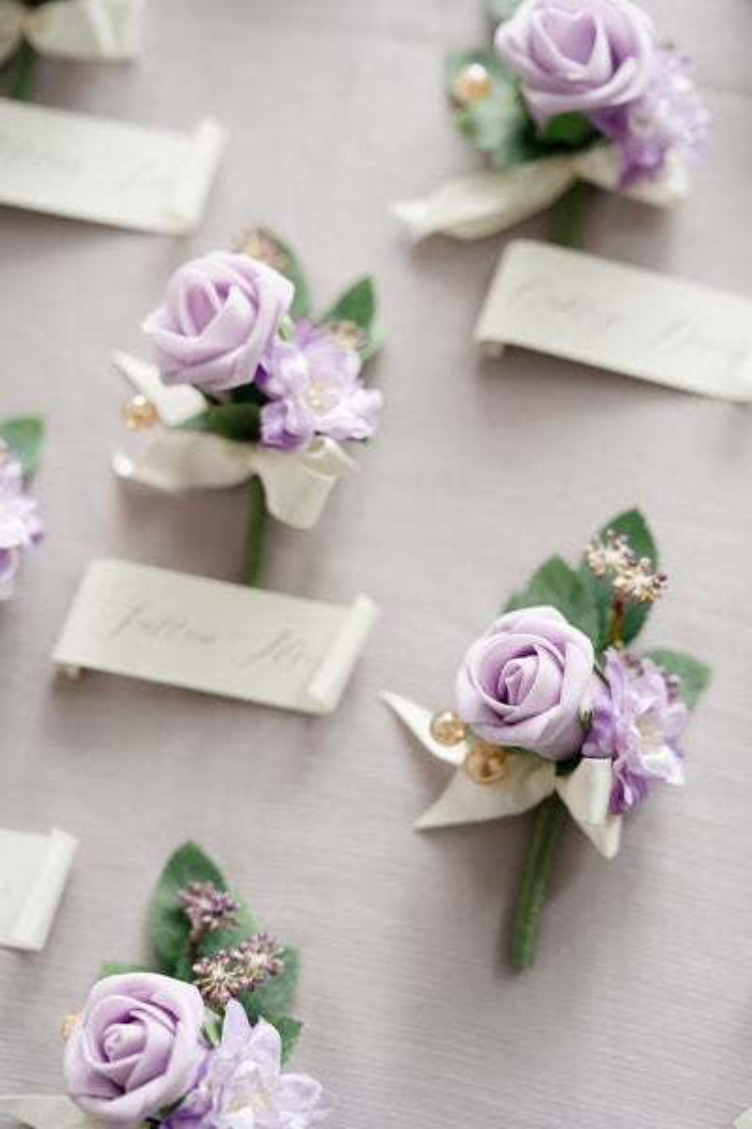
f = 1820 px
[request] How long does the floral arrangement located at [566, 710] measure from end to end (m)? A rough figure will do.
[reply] 0.11 metres
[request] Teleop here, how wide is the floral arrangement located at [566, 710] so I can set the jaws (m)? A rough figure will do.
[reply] 0.07 metres
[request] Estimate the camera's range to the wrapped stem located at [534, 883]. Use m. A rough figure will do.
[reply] 0.44 metres
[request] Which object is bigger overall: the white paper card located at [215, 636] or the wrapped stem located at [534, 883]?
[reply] The white paper card
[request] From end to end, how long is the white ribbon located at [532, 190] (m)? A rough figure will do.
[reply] 0.08 metres
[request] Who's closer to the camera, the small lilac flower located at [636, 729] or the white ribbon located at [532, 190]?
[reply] The small lilac flower
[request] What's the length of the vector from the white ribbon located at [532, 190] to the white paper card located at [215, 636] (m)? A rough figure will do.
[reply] 0.15 metres
